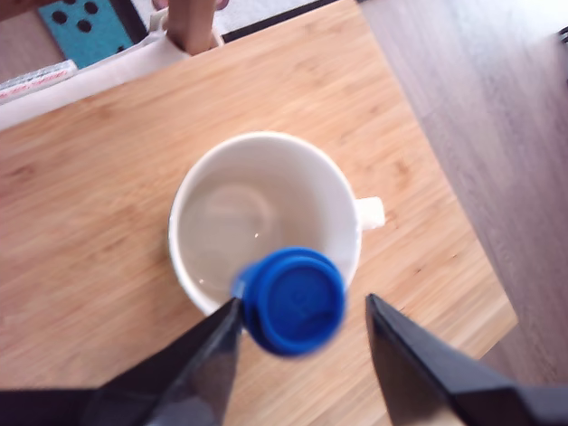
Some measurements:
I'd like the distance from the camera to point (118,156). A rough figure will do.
Approximately 22 cm
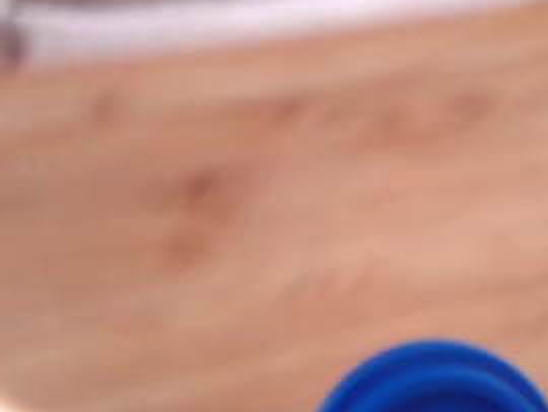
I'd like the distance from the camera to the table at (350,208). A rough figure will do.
Approximately 21 cm
